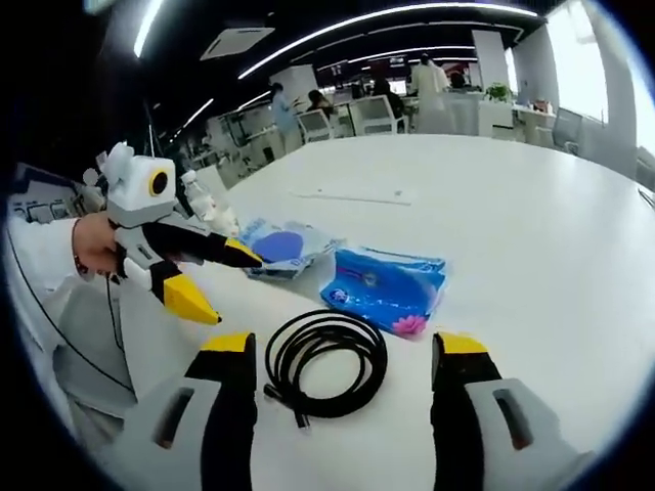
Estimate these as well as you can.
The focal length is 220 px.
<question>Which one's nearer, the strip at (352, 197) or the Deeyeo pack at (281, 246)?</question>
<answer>Deeyeo pack</answer>
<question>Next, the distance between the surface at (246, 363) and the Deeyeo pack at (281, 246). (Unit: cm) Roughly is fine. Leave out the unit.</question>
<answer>27</answer>
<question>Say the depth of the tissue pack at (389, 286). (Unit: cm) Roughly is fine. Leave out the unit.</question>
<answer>23</answer>
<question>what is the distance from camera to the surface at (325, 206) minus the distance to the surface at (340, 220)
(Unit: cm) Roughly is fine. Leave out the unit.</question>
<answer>6</answer>
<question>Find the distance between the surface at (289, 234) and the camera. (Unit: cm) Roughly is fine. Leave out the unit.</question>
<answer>37</answer>
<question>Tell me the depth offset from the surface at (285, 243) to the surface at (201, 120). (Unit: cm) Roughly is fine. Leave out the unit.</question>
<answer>359</answer>
